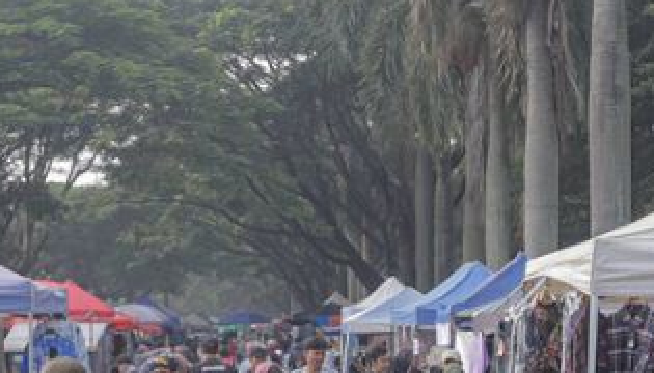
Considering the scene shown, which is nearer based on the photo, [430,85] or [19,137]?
[430,85]

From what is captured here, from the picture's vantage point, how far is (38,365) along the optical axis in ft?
59.3

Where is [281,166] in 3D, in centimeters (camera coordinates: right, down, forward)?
(-126, -54, 4516)

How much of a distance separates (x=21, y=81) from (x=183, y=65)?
14.2 feet

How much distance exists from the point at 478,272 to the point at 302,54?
67.6ft

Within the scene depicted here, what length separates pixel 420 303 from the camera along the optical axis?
2348 centimetres

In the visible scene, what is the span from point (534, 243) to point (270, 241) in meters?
35.4

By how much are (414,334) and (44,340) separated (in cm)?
966

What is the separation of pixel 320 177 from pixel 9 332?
1967 centimetres

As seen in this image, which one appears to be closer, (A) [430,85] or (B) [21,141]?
(A) [430,85]

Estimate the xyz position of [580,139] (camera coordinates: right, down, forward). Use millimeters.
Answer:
(4795, -880, 31326)

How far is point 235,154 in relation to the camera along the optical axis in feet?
132

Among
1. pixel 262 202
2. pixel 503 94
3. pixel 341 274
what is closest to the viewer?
pixel 503 94

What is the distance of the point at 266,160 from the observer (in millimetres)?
42301

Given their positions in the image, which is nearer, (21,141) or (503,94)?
(503,94)

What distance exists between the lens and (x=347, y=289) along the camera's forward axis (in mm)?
57177

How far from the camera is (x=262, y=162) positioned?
4170 centimetres

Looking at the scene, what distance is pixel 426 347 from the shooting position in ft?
90.7

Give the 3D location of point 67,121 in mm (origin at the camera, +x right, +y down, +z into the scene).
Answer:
(-5708, -1442, 35795)

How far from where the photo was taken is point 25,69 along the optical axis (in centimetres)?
3470

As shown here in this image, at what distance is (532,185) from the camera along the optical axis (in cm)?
2207

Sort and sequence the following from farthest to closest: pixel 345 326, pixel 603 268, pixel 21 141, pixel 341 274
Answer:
pixel 341 274
pixel 21 141
pixel 345 326
pixel 603 268

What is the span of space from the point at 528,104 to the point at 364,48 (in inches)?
422
